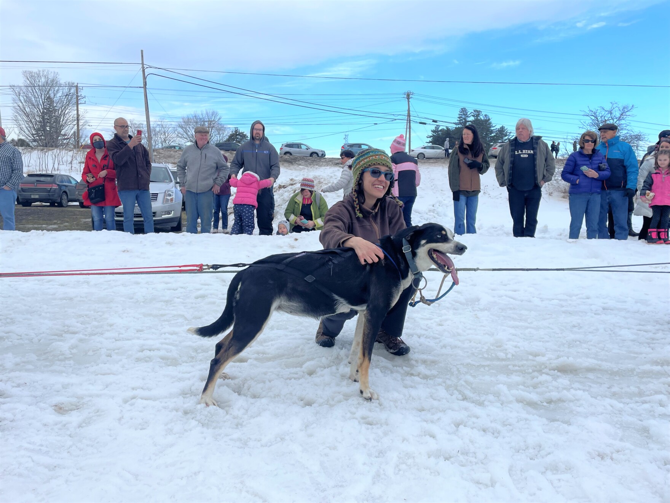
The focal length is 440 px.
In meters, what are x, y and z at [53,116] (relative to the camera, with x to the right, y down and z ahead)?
(-29.68, -14.29, 46.66)

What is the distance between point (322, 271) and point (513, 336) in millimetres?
2211

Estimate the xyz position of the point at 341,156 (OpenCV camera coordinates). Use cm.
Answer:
(14, -193, 902)

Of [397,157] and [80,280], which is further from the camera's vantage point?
[397,157]

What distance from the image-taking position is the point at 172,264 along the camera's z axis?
21.7 ft

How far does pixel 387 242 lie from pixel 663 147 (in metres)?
6.30

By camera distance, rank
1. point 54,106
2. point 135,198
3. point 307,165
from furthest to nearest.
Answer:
point 54,106 > point 307,165 > point 135,198

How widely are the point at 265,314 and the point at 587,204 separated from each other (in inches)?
273

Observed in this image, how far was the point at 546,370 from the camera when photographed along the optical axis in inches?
135

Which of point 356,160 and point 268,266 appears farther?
point 356,160

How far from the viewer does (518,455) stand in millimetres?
2408

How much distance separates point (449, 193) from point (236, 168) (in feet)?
42.0

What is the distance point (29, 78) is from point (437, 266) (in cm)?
5582

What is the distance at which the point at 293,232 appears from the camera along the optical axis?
8438mm

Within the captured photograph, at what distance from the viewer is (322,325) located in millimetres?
3861

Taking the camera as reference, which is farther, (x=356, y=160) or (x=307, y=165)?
(x=307, y=165)

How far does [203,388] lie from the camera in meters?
2.91

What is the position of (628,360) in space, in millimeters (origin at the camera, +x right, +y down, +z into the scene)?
(2414, 896, 3633)

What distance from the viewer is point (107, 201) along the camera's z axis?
318 inches

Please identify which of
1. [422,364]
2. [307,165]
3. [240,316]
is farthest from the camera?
[307,165]

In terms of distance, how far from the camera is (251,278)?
280 centimetres

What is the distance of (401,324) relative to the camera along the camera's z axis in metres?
3.75

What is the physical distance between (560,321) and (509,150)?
13.3ft
